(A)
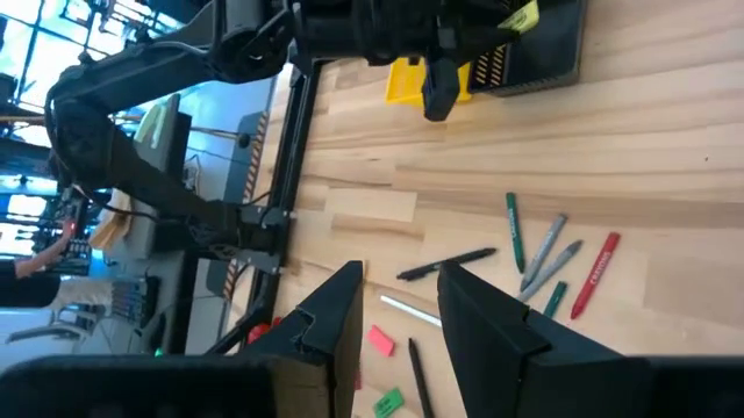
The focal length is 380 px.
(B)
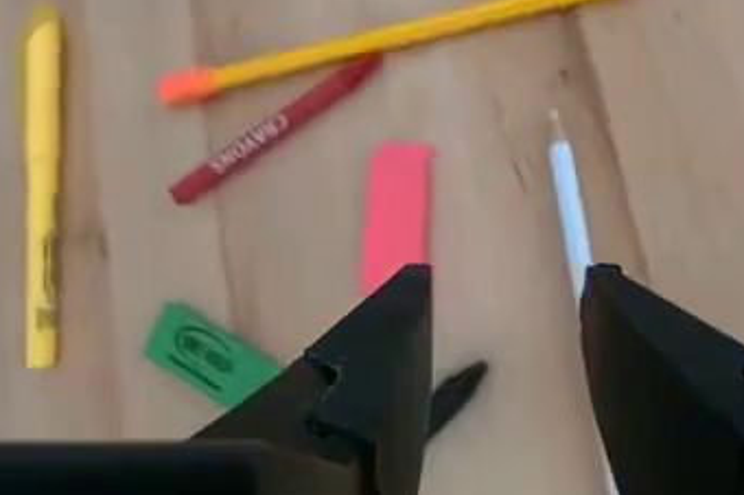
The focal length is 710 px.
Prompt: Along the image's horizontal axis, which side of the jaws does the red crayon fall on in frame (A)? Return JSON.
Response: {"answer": "right"}

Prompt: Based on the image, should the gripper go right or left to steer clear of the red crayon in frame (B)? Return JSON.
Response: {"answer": "right"}

